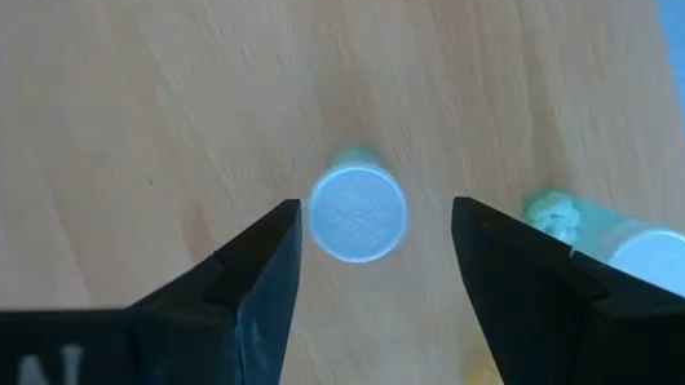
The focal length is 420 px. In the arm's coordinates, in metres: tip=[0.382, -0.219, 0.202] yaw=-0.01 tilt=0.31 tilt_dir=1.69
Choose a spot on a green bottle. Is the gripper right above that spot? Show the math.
Green bottle: pixel (358, 211)
Spot straight below the gripper: (374, 219)
Gap right in the picture ≈ -0.004 m
Gap up in the picture ≈ 0.002 m
Picture right, in the arm's axes = (cos(yaw), sin(yaw)) = (cos(-0.01), sin(-0.01)) = (1.000, -0.010)
Picture up, in the arm's axes = (-sin(yaw), cos(yaw)) = (0.010, 1.000)
Move = gap right × picture right + gap up × picture up = -0.004 × (1.000, -0.010) + 0.002 × (0.010, 1.000) = (-0.004, 0.002) m
Target = tip + move = (0.382, -0.219) + (-0.004, 0.002) = (0.378, -0.217) m
Length of the move = √((-0.004)² + 0.002²) = 0.004 m
Lined up (within 0.02 m)? 0.004 < 0.02, so yes
